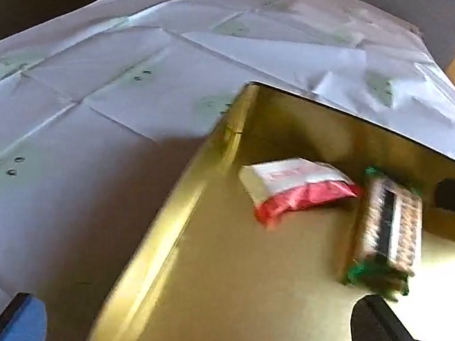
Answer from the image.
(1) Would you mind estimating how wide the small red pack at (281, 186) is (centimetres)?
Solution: I'd say 3.9cm.
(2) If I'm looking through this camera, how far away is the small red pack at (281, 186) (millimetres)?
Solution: I'd say 271mm.
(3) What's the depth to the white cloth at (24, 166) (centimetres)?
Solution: It's about 27.1cm away.
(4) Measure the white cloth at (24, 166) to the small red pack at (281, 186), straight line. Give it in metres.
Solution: Somewhere around 0.186m.
